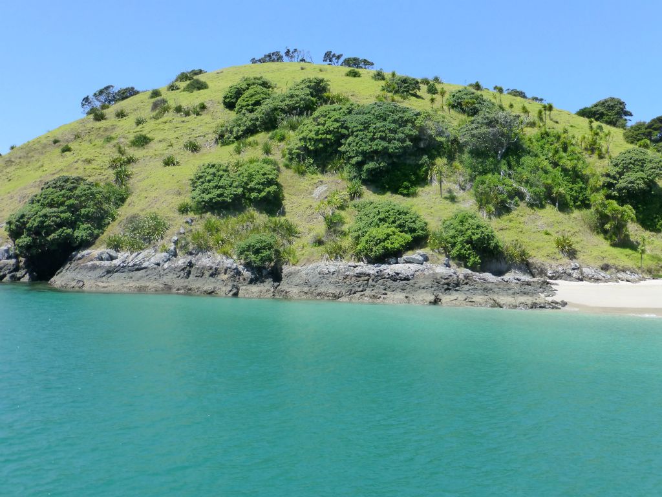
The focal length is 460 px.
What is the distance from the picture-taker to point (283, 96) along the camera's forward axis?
2286 inches

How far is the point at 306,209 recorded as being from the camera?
148 ft

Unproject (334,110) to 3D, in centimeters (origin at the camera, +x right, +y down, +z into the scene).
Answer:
(38, -1481, 5009)

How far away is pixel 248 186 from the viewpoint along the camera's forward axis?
44531 millimetres

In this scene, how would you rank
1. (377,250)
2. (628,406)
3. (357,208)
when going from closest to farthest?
(628,406) → (377,250) → (357,208)

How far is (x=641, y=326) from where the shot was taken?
2445 cm

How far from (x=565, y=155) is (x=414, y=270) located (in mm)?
24447

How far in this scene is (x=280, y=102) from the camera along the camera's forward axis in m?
57.2

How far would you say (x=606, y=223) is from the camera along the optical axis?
4066 cm

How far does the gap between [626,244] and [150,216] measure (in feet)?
139

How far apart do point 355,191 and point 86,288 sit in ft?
83.0

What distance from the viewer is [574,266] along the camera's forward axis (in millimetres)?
36156

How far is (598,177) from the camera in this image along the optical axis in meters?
44.8

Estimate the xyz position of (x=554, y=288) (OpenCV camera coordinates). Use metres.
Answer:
(16.19, 2.93, 33.69)

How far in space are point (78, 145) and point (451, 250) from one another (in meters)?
53.5

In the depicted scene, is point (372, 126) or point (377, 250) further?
point (372, 126)

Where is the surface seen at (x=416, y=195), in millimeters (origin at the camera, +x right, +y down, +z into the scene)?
(8180, -5132, 44719)

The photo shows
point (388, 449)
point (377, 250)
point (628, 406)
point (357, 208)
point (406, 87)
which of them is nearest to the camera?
point (388, 449)

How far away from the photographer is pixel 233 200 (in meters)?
44.6

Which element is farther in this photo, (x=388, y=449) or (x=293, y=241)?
(x=293, y=241)

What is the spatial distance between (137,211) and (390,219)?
25.6m

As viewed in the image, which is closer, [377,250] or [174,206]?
[377,250]

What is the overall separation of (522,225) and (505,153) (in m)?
10.4
